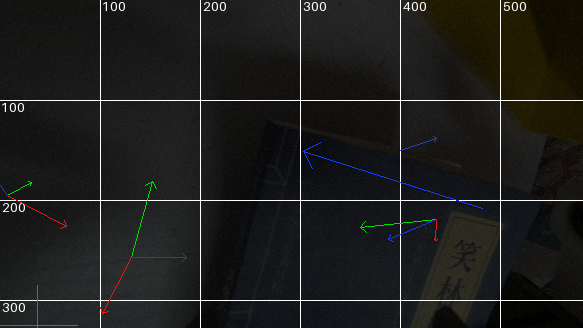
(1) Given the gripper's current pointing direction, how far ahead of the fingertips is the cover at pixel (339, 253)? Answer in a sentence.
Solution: The gripper's remaining advance to be level with the cover at pixel (339, 253) is 33 millimetres.
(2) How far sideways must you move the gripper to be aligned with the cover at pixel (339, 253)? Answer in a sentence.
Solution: To be in line with the cover at pixel (339, 253), the fingertips should slide 7 millimetres to the right.
